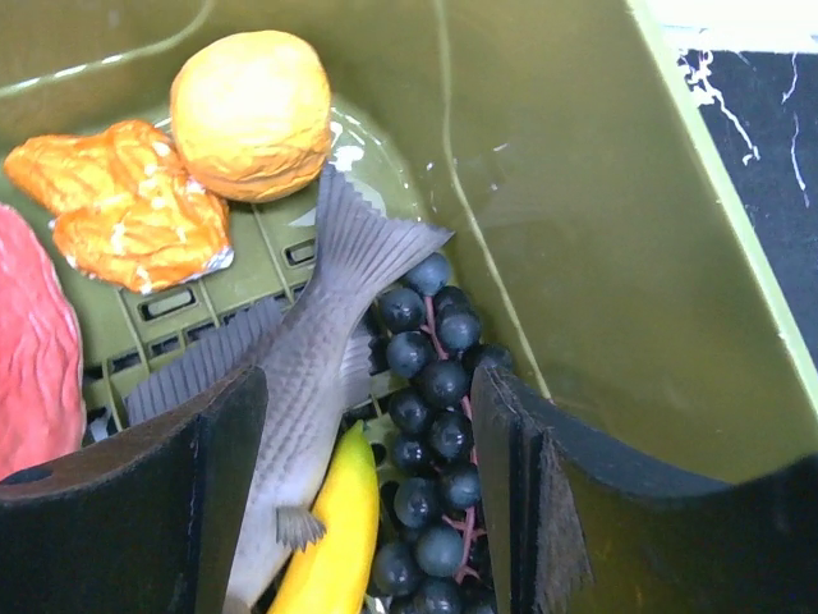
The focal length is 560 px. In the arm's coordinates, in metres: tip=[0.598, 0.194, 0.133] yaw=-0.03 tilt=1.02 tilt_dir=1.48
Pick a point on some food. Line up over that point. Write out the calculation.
Food: pixel (139, 236)
Going straight down, the gripper lands at: (355, 381)
Gap right in the image ≈ -0.081 m
Gap up in the image ≈ 0.054 m
Image right, in the arm's axes = (cos(yaw), sin(yaw)) = (cos(-0.03), sin(-0.03)) = (1.000, -0.030)
Image up, in the arm's axes = (-sin(yaw), cos(yaw)) = (0.030, 1.000)
Move = gap right × image right + gap up × image up = -0.081 × (1.000, -0.030) + 0.054 × (0.030, 1.000) = (-0.079, 0.056) m
Goal = tip + move = (0.598, 0.194) + (-0.079, 0.056) = (0.519, 0.250) m
Distance to move = √((-0.079)² + 0.056²) = 0.097 m
Lined up before the move (within 0.02 m)? 0.097 ≥ 0.02, so no
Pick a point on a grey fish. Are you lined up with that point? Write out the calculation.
Grey fish: pixel (308, 352)
Going straight down, the gripper lands at: (355, 381)
Gap right in the image ≈ -0.016 m
Gap up in the image ≈ 0.010 m
Image right, in the arm's axes = (cos(yaw), sin(yaw)) = (cos(-0.03), sin(-0.03)) = (1.000, -0.030)
Image up, in the arm's axes = (-sin(yaw), cos(yaw)) = (0.030, 1.000)
Move = gap right × image right + gap up × image up = -0.016 × (1.000, -0.030) + 0.010 × (0.030, 1.000) = (-0.016, 0.010) m
Goal = tip + move = (0.598, 0.194) + (-0.016, 0.010) = (0.582, 0.204) m
Distance to move = √((-0.016)² + 0.010²) = 0.019 m
Lined up (within 0.02 m)? 0.019 < 0.02, so yes
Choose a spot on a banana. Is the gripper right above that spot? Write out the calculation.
Banana: pixel (324, 585)
Going straight down, the gripper lands at: (355, 381)
Gap right in the image ≈ -0.010 m
Gap up in the image ≈ -0.071 m
Image right, in the arm's axes = (cos(yaw), sin(yaw)) = (cos(-0.03), sin(-0.03)) = (1.000, -0.030)
Image up, in the arm's axes = (-sin(yaw), cos(yaw)) = (0.030, 1.000)
Move = gap right × image right + gap up × image up = -0.010 × (1.000, -0.030) + (-0.071) × (0.030, 1.000) = (-0.012, -0.071) m
Goal = tip + move = (0.598, 0.194) + (-0.012, -0.071) = (0.586, 0.123) m
Distance to move = √((-0.012)² + (-0.071)²) = 0.072 m
Lined up (within 0.02 m)? 0.072 ≥ 0.02, so no
